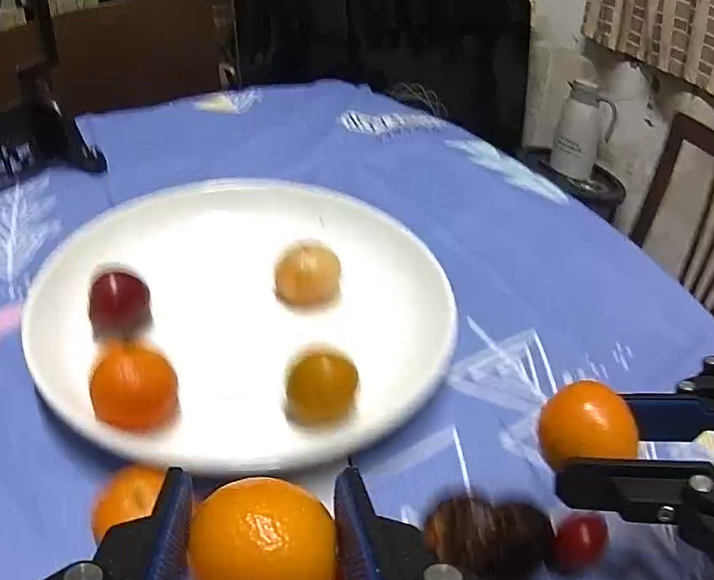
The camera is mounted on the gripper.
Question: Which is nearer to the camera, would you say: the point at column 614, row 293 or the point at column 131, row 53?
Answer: the point at column 614, row 293

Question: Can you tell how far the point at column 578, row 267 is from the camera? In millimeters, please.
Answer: about 396mm

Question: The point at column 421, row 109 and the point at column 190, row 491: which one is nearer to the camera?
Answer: the point at column 190, row 491

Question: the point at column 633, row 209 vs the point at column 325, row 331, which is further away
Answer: the point at column 633, row 209

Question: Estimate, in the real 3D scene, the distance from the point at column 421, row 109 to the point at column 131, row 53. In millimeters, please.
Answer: about 808mm

